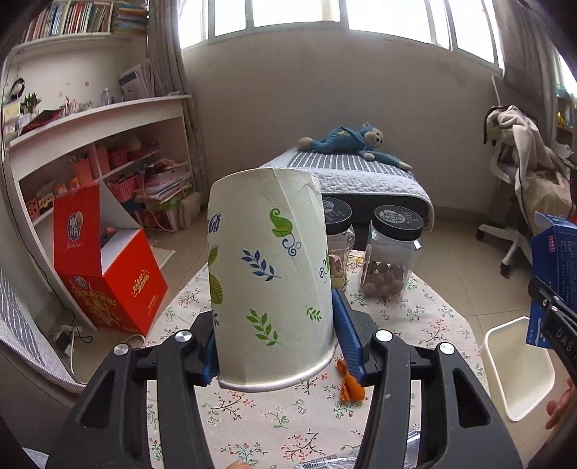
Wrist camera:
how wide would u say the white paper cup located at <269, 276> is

51 mm.

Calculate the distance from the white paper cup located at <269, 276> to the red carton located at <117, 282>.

644 mm.

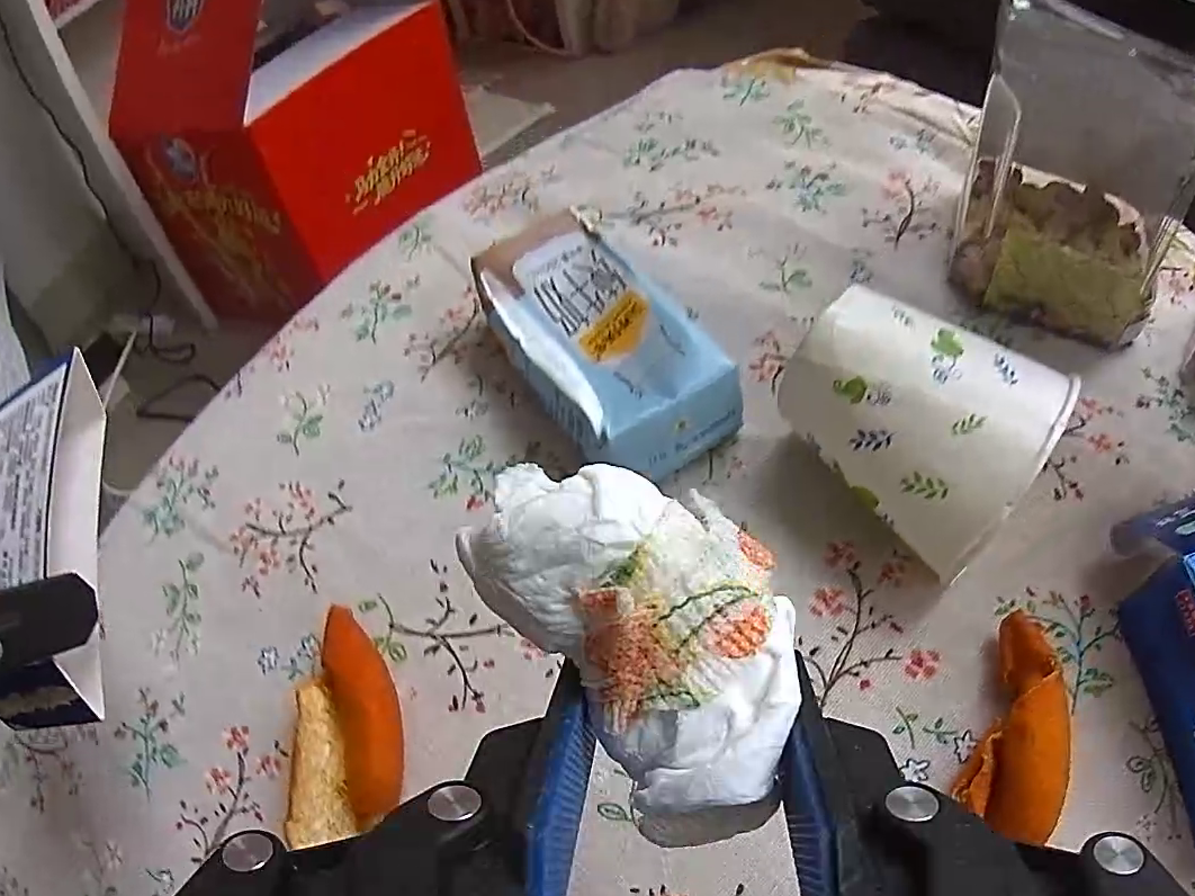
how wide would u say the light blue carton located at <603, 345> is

60 mm.

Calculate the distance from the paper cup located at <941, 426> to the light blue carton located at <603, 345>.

119 mm.

